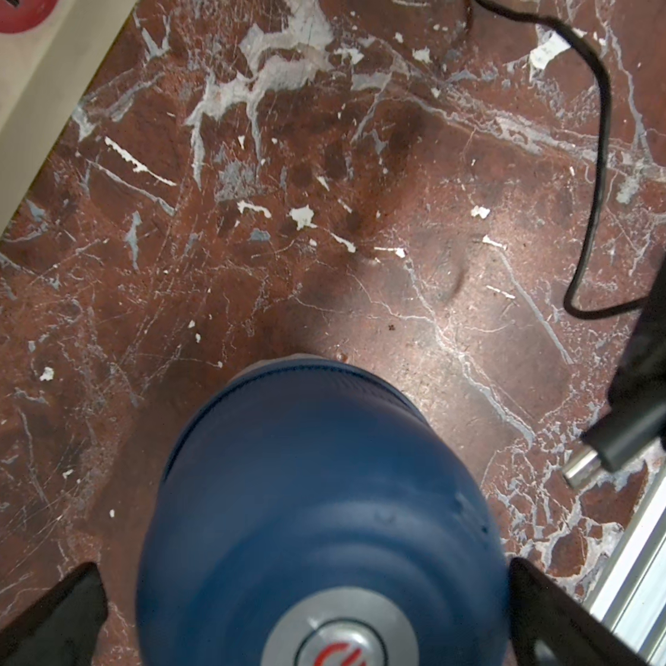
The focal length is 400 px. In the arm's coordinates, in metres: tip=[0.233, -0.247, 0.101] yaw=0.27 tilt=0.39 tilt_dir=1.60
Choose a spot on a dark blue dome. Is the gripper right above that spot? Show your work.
Dark blue dome: at (318, 506)
Going straight down, the gripper lands at: (299, 580)
Offset right in the image ≈ 0.001 m
Offset up in the image ≈ 0.027 m
Image right, in the arm's axes = (cos(yaw), sin(yaw)) = (cos(0.27), sin(0.27)) = (0.964, 0.267)
Image up, in the arm's axes = (-sin(yaw), cos(yaw)) = (-0.267, 0.964)
Move = offset right × image right + offset up × image up = 0.001 × (0.964, 0.267) + 0.027 × (-0.267, 0.964) = (-0.006, 0.026) m
Target = tip + move = (0.233, -0.247) + (-0.006, 0.026) = (0.227, -0.221) m
Distance to move = √((-0.006)² + 0.026²) = 0.027 m
Lined up (within 0.02 m)? 0.027 ≥ 0.02, so no
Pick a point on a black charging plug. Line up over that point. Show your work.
Black charging plug: at (597, 453)
Going straight down, the gripper lands at: (299, 580)
Offset right in the image ≈ 0.051 m
Offset up in the image ≈ 0.036 m
Image right, in the arm's axes = (cos(yaw), sin(yaw)) = (cos(0.27), sin(0.27)) = (0.964, 0.267)
Image up, in the arm's axes = (-sin(yaw), cos(yaw)) = (-0.267, 0.964)
Move = offset right × image right + offset up × image up = 0.051 × (0.964, 0.267) + 0.036 × (-0.267, 0.964) = (0.040, 0.048) m
Target = tip + move = (0.233, -0.247) + (0.040, 0.048) = (0.273, -0.199) m
Distance to move = √(0.040² + 0.048²) = 0.062 m
Lined up before the move (within 0.02 m)? 0.062 ≥ 0.02, so no
